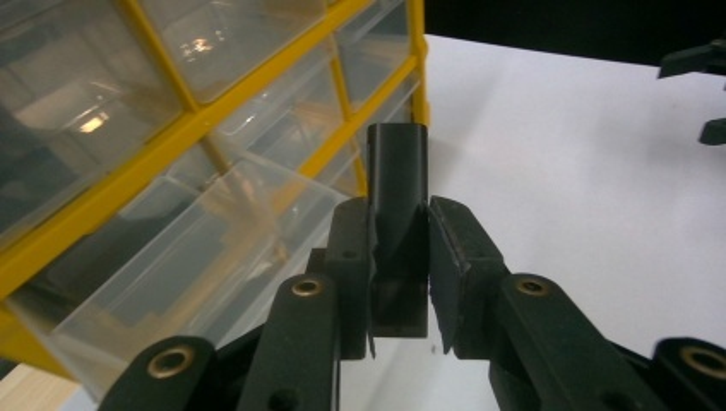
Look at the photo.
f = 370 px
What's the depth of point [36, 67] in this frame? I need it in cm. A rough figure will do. about 15 centimeters
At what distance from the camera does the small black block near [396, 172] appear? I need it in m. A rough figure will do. about 0.10 meters
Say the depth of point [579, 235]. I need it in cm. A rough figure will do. about 37 centimeters
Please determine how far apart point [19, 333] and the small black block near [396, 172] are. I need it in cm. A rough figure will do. about 18 centimeters
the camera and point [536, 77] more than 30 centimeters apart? yes
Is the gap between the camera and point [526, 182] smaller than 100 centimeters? yes
